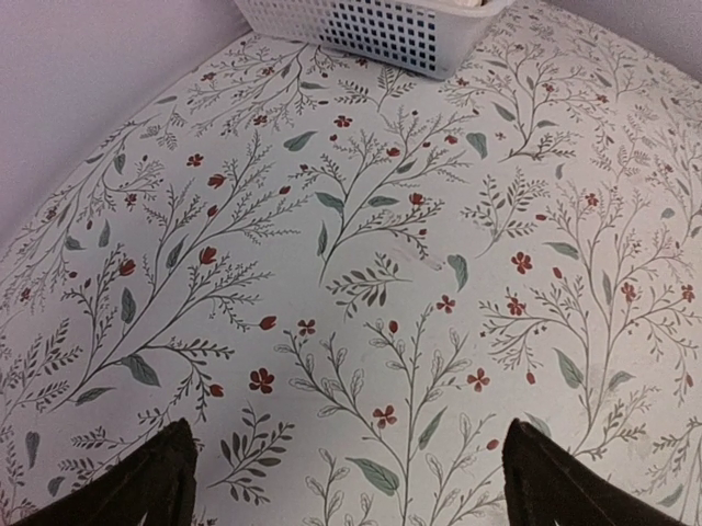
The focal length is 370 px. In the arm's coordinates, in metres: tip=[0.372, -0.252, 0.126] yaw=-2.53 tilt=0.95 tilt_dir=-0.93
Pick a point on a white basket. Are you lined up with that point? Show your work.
White basket: pixel (425, 37)
Where the gripper would land if it went straight down: (360, 448)
Gap right in the image ≈ 0.068 m
Gap up in the image ≈ 0.320 m
Image right, in the arm's axes = (cos(yaw), sin(yaw)) = (cos(-2.53), sin(-2.53)) = (-0.819, -0.574)
Image up, in the arm's axes = (-sin(yaw), cos(yaw)) = (0.574, -0.819)
Move = gap right × image right + gap up × image up = 0.068 × (-0.819, -0.574) + 0.320 × (0.574, -0.819) = (0.128, -0.301) m
Target = tip + move = (0.372, -0.252) + (0.128, -0.301) = (0.500, -0.553) m
Length of the move = √(0.128² + (-0.301)²) = 0.327 m
Lined up (within 0.02 m)? 0.327 ≥ 0.02, so no
